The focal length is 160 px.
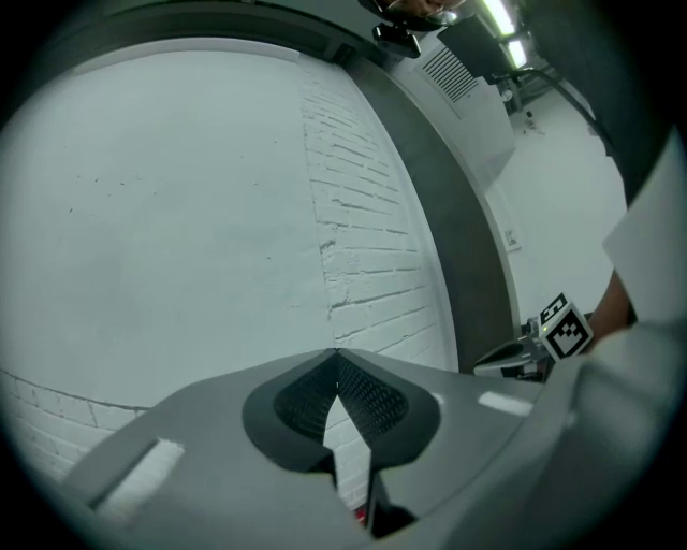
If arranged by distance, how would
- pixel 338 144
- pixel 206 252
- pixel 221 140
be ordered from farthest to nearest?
pixel 338 144, pixel 221 140, pixel 206 252

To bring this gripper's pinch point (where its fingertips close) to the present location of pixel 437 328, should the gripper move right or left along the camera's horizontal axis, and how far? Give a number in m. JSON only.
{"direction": "right", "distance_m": 0.305}

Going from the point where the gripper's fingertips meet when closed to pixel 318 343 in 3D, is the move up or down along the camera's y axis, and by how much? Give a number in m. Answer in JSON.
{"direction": "down", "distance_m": 0.068}

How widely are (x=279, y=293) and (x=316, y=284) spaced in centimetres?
6.8

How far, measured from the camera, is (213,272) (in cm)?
21.0

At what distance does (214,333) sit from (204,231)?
16.1cm

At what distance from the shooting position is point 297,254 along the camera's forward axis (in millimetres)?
289

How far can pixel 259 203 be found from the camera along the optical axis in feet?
0.893

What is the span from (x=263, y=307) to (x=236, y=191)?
0.719ft

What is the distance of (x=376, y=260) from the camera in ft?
1.278

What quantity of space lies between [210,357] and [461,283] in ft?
2.336

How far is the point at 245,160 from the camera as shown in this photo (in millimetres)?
273

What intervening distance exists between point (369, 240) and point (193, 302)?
376 millimetres

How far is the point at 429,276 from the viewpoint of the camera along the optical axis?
0.513 meters

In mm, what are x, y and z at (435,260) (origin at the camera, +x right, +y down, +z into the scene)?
(351, -48, 562)

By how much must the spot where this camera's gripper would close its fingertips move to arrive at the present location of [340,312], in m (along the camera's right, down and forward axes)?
(-0.010, 0.021, 0.196)

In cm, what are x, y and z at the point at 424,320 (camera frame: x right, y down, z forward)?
(24.5, 14.1, 44.1)

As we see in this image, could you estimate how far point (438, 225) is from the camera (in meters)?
0.573

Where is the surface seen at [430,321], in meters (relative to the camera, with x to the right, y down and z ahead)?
(0.278, 0.152, 0.460)

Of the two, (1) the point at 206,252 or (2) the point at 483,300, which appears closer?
(1) the point at 206,252

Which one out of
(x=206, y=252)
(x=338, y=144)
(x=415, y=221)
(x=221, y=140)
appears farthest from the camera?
(x=415, y=221)

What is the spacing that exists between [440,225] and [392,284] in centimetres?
37.9

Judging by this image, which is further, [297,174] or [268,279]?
[297,174]

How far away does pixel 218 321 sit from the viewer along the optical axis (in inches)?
7.85

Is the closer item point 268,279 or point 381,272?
point 268,279

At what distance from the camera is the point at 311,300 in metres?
0.282

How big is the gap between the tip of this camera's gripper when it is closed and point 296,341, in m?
0.174
